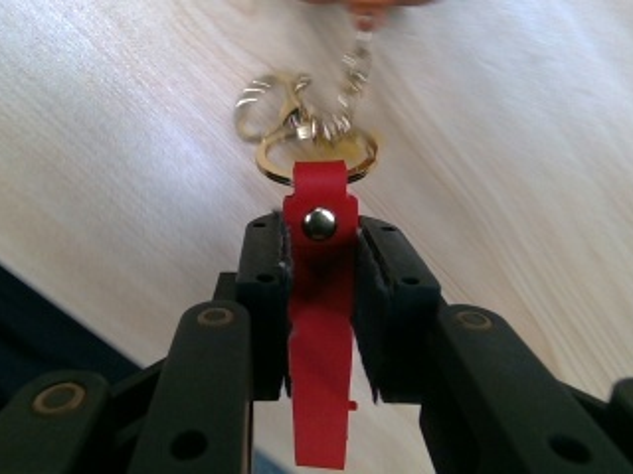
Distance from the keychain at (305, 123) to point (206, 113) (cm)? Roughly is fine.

From point (206, 113) to the keychain at (305, 123) it is 3 centimetres.

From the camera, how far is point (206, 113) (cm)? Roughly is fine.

Point (206, 113) appears at a camera distance of 14 centimetres.

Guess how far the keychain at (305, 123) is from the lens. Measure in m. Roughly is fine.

Relative to the camera, the keychain at (305, 123) sits at a depth of 0.14 metres.

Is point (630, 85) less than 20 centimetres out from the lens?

Yes

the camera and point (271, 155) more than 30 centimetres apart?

No

